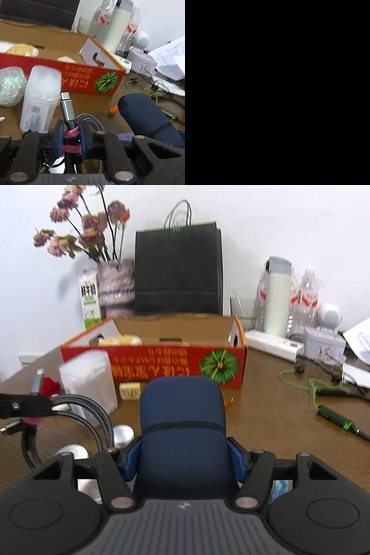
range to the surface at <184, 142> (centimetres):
21.7
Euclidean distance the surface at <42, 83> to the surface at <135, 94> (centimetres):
13.3
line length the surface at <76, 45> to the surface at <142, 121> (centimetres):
40.4
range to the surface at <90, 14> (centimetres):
70.2
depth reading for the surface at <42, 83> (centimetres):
22.1
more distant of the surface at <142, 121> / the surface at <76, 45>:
surface at <76, 45>
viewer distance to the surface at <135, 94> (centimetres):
26.2
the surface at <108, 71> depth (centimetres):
38.2
